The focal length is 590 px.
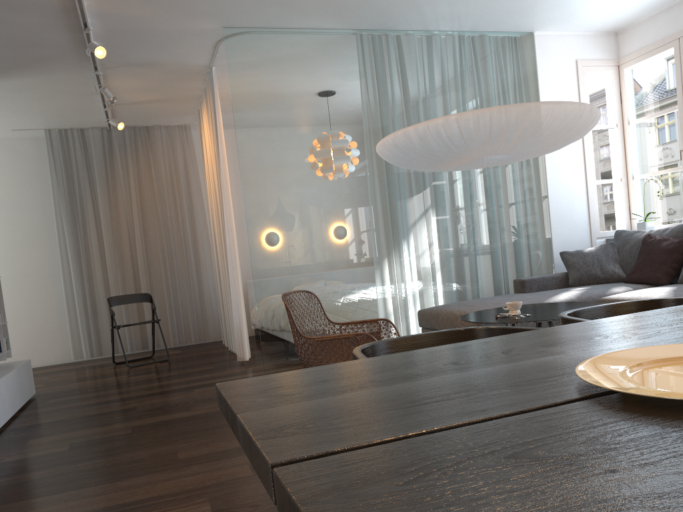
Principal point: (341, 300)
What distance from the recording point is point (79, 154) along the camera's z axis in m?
7.00

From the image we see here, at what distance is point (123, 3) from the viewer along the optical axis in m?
4.02

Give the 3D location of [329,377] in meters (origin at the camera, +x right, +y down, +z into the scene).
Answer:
(-0.02, 0.14, 1.08)

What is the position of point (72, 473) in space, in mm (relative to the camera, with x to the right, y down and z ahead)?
(-1320, 847, 2893)

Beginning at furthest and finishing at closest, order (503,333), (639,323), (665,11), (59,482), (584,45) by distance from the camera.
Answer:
(584,45)
(665,11)
(59,482)
(503,333)
(639,323)

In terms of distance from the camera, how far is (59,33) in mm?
4376

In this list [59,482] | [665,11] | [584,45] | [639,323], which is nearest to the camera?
[639,323]

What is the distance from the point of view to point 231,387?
1086 millimetres

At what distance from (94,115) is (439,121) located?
15.3 ft

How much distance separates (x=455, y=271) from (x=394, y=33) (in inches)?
83.2

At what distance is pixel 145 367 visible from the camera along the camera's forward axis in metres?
6.23

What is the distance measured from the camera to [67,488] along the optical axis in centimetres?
267

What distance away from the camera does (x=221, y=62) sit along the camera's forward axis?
210 inches

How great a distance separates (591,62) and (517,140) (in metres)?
2.87

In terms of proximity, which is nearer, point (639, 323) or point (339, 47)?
point (639, 323)

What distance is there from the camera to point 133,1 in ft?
13.1

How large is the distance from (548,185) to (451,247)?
1.19 metres

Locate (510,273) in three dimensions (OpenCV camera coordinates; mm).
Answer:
(1565, -253, 5459)

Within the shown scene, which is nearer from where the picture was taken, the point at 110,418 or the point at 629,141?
the point at 110,418

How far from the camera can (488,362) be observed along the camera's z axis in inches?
41.5

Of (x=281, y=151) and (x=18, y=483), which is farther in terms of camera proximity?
(x=281, y=151)

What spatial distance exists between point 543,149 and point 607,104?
40.4 m

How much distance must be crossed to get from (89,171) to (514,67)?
4.91 meters
